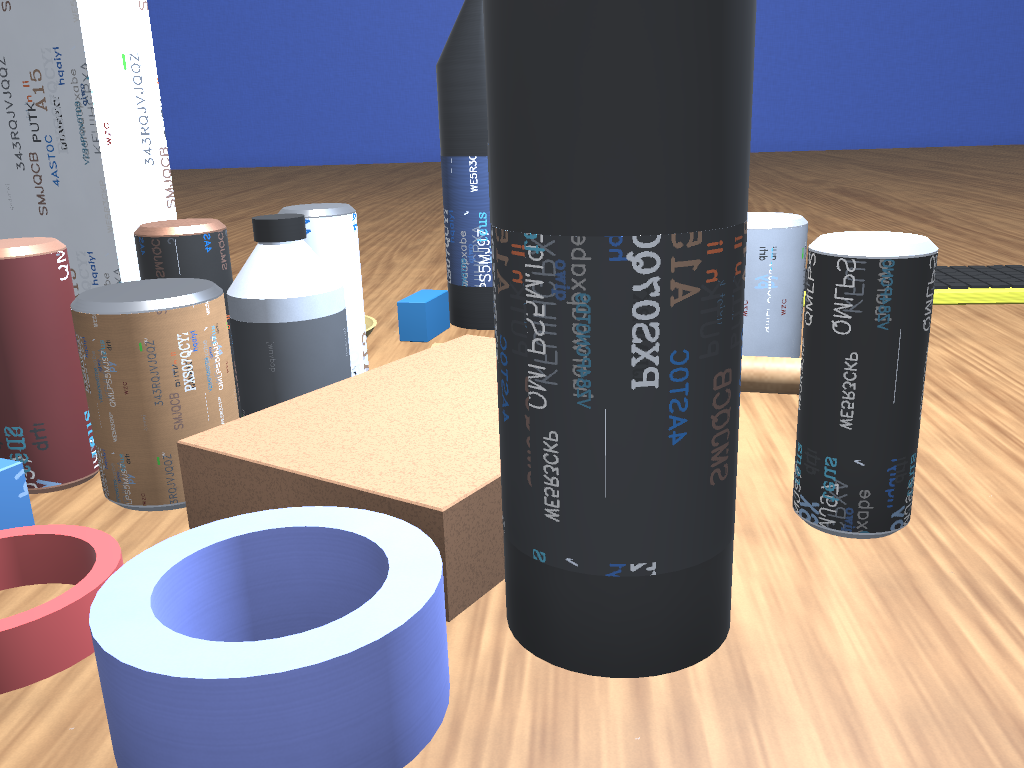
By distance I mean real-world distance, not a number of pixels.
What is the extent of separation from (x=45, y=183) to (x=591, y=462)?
49.4 cm

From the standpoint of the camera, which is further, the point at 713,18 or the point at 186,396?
the point at 186,396

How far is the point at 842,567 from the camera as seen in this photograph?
389 millimetres

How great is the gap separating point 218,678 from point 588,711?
123 mm

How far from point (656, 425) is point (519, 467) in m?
0.053

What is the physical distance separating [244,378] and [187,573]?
0.230 m

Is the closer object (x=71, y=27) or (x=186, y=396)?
(x=186, y=396)

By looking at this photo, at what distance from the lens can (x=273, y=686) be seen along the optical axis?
0.247m

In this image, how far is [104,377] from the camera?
17.54 inches

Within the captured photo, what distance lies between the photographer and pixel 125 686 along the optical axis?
25.6cm

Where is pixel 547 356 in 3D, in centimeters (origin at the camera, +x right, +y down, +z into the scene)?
(1.2, -0.9, 29.3)

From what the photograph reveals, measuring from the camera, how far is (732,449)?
0.316 m

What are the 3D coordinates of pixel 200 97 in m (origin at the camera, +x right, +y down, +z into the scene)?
(-1.273, -1.171, 3.695)

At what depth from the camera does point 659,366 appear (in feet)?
0.938

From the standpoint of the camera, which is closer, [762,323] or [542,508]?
[542,508]

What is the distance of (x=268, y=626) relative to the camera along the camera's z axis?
0.343 metres

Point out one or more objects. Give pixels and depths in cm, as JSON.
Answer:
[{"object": "can", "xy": [42, 368], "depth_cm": 47.6}]

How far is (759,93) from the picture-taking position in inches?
139.59
